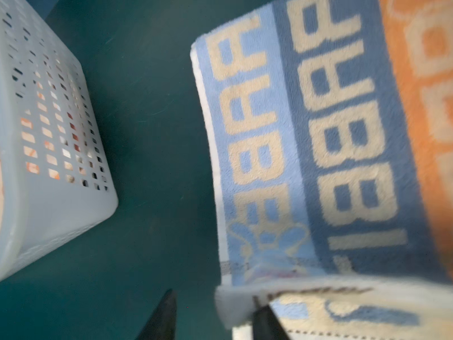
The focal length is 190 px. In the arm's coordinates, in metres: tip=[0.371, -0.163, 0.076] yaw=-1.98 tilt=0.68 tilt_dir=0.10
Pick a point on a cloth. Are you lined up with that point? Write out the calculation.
Cloth: at (343, 90)
Going straight down, the gripper lands at: (238, 255)
Error right in the image ≈ 0.078 m
Error up in the image ≈ 0.109 m
Image right, in the arm's axes = (cos(yaw), sin(yaw)) = (cos(-1.98), sin(-1.98)) = (-0.398, -0.917)
Image up, in the arm's axes = (-sin(yaw), cos(yaw)) = (0.917, -0.398)
Move = error right × image right + error up × image up = 0.078 × (-0.398, -0.917) + 0.109 × (0.917, -0.398) = (0.069, -0.115) m
Target = tip + move = (0.371, -0.163) + (0.069, -0.115) = (0.440, -0.278) m
Distance to move = √(0.069² + (-0.115)²) = 0.134 m
Lined up (within 0.02 m)? 0.134 ≥ 0.02, so no
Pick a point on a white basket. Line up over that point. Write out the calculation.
White basket: at (27, 63)
Going straight down, the gripper lands at: (238, 255)
Error right in the image ≈ -0.143 m
Error up in the image ≈ 0.138 m
Image right, in the arm's axes = (cos(yaw), sin(yaw)) = (cos(-1.98), sin(-1.98)) = (-0.398, -0.917)
Image up, in the arm's axes = (-sin(yaw), cos(yaw)) = (0.917, -0.398)
Move = error right × image right + error up × image up = -0.143 × (-0.398, -0.917) + 0.138 × (0.917, -0.398) = (0.183, 0.076) m
Target = tip + move = (0.371, -0.163) + (0.183, 0.076) = (0.554, -0.087) m
Distance to move = √(0.183² + 0.076²) = 0.198 m
Lined up before moving (within 0.02 m)? 0.198 ≥ 0.02, so no
